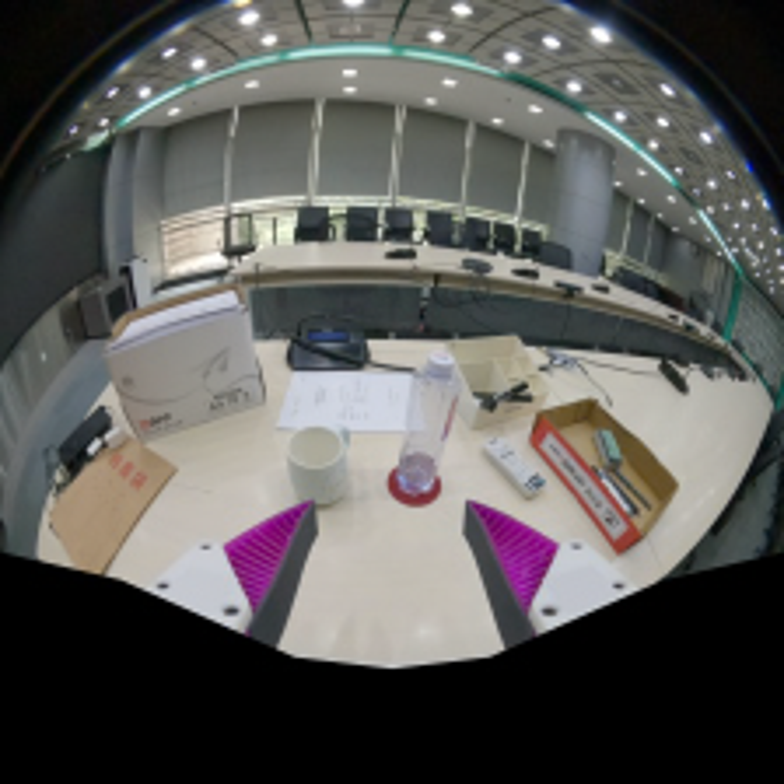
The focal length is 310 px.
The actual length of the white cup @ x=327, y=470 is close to 4.3 inches.
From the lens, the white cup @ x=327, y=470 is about 15.4 inches away.
